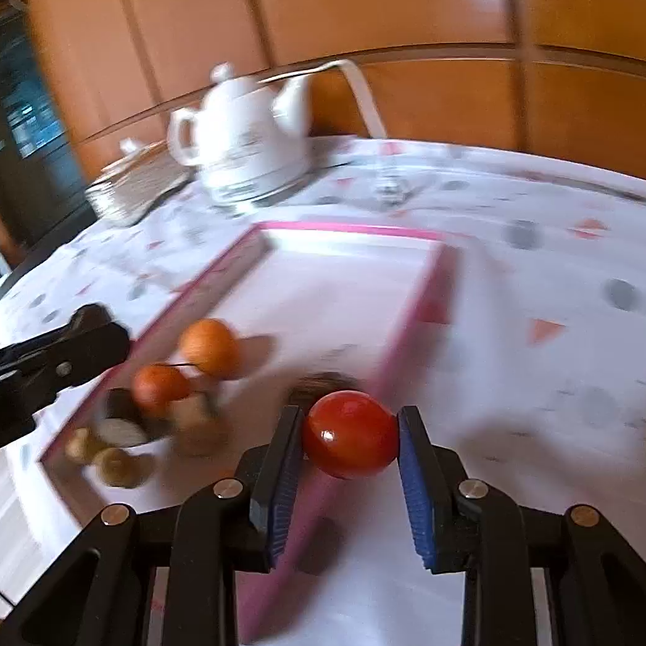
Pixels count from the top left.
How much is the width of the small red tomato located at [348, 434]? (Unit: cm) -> About 2.9 cm across.
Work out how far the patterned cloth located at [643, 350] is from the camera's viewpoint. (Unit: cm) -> Approximately 20.3 cm.
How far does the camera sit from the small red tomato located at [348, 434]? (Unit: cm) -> Roughly 10.8 cm.
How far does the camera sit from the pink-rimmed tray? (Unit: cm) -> The depth is 29.7 cm.
